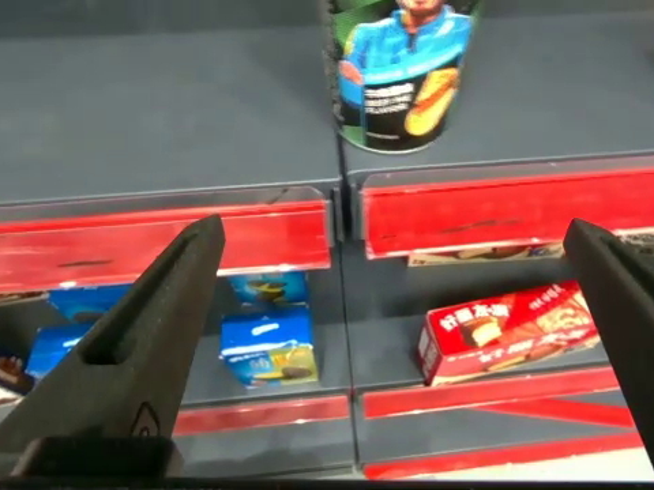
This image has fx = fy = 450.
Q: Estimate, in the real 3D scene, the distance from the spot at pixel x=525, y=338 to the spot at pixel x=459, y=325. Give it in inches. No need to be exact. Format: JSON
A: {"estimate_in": 3}
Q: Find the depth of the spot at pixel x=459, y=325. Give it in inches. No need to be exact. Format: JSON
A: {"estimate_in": 18}
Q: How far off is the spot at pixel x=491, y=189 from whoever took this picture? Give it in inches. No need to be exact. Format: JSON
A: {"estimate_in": 9}
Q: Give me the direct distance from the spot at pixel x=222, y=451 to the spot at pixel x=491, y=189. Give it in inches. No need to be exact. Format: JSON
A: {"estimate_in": 22}
